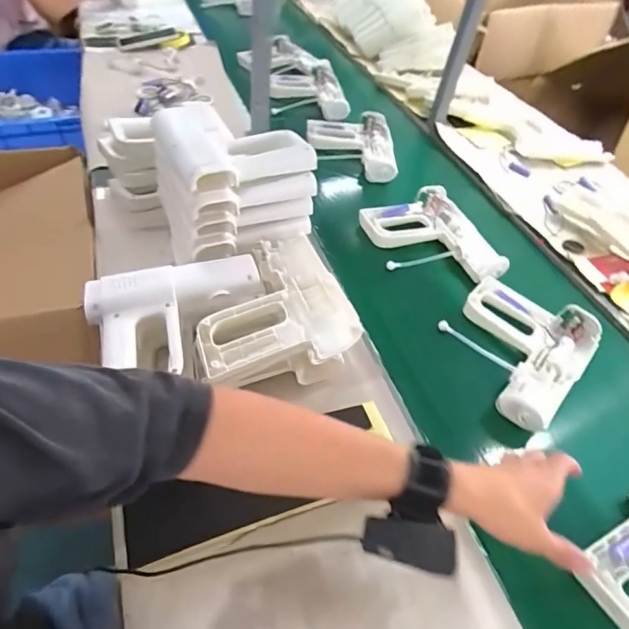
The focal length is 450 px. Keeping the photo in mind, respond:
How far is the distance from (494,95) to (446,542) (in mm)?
1159

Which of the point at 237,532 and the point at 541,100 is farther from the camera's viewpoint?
the point at 541,100

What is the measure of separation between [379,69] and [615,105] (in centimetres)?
102.9

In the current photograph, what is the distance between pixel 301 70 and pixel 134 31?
0.537m

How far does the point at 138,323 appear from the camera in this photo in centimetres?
53.8

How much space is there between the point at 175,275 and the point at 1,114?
931 mm

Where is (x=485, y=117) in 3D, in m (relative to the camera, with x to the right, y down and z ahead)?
(0.408, -0.470, 1.073)

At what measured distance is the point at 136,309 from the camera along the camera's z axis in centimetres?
53.7

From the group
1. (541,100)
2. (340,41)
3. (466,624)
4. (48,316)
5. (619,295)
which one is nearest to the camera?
(466,624)

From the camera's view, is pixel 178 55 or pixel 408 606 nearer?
pixel 408 606

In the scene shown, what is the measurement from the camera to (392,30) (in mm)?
1318

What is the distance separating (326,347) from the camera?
20.59 inches

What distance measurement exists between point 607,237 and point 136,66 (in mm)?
1165

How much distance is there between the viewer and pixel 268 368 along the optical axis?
546 mm

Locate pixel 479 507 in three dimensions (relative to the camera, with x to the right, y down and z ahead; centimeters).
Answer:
(13.3, 15.6, 36.3)

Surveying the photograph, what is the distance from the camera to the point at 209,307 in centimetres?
58.2

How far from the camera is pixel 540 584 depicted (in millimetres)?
456

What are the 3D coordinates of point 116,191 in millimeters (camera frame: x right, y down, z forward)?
(-341, -212, 774)

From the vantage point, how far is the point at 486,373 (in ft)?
2.023

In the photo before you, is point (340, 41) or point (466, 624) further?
point (340, 41)

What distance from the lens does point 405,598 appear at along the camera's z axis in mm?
421

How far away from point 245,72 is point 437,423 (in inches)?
42.73

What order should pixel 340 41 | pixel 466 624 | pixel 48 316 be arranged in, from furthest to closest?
1. pixel 340 41
2. pixel 48 316
3. pixel 466 624
